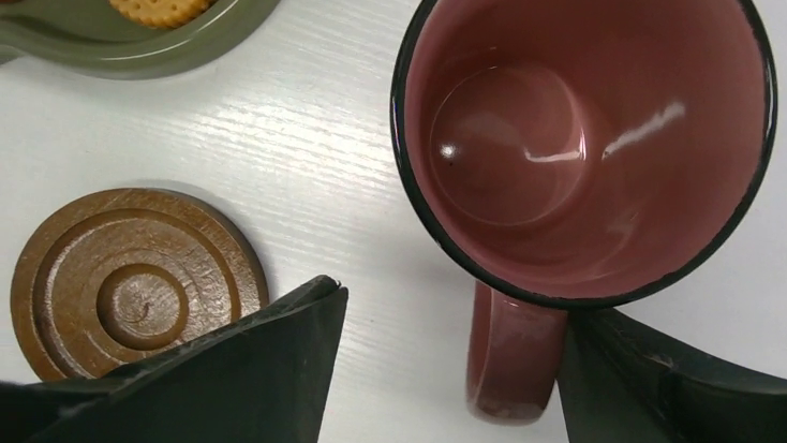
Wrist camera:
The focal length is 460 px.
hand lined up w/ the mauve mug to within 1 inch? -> no
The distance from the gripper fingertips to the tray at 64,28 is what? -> 7.9 inches
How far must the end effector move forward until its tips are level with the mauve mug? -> 2.1 inches
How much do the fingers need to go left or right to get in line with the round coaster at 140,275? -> left 5.5 inches
